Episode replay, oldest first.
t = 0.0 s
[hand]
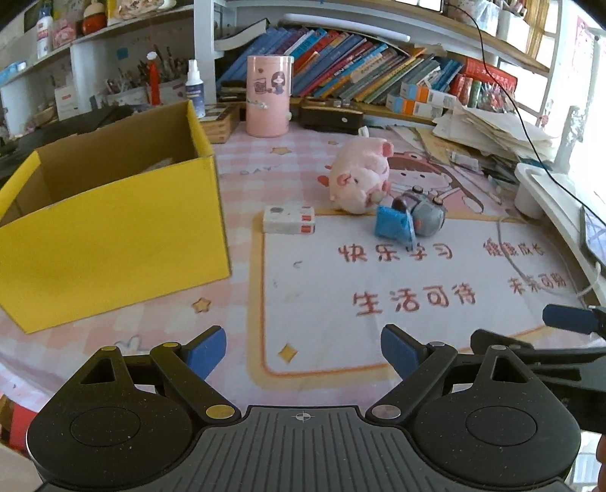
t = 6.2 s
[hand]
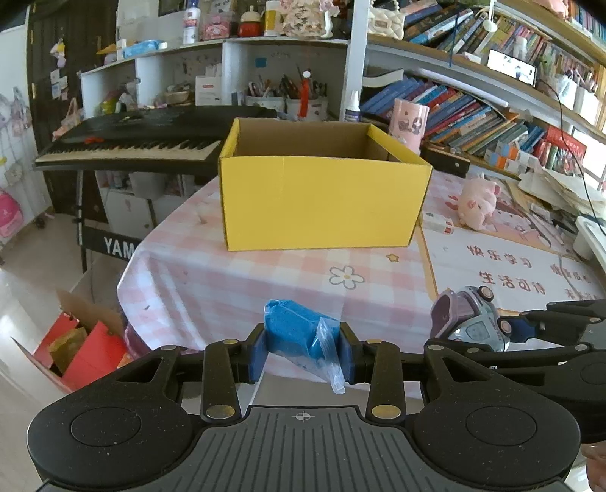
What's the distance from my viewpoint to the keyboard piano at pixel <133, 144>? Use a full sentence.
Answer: From the lens, the keyboard piano at pixel <133, 144> is about 63.2 cm away.
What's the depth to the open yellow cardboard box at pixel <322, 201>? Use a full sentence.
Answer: The camera's distance to the open yellow cardboard box at pixel <322, 201> comes out to 29.9 cm.
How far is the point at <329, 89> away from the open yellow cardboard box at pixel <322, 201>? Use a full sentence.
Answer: Taking depth into account, the point at <329, 89> and the open yellow cardboard box at pixel <322, 201> are 79.9 cm apart.
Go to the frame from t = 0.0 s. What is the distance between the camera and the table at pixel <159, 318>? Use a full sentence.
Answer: By my estimate, the table at pixel <159, 318> is 21.0 cm from the camera.
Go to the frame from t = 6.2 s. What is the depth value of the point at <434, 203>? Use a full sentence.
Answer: The camera's distance to the point at <434, 203> comes out to 48.5 cm.
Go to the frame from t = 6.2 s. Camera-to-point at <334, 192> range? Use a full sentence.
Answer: Relative to the camera, the point at <334, 192> sits at a depth of 29.4 cm.
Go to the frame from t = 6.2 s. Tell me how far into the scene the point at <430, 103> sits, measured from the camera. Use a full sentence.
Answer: From where the picture was taken, the point at <430, 103> is about 67.6 cm away.
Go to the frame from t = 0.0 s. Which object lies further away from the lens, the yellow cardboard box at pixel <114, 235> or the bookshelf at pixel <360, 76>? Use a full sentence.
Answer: Ranking the yellow cardboard box at pixel <114, 235> and the bookshelf at pixel <360, 76> by depth, the farther comes out as the bookshelf.
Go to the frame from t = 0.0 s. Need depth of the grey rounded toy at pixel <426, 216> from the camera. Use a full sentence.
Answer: The estimated depth of the grey rounded toy at pixel <426, 216> from the camera is 28.7 cm.
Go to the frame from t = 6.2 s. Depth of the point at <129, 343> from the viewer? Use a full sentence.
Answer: The z-distance from the camera to the point at <129, 343> is 65.5 cm.
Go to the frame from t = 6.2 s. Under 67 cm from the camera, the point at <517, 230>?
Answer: yep
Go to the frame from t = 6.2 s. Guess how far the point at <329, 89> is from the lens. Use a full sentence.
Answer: Measured from the camera, the point at <329, 89> is 87.7 cm away.
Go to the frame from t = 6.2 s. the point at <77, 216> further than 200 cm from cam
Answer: nope
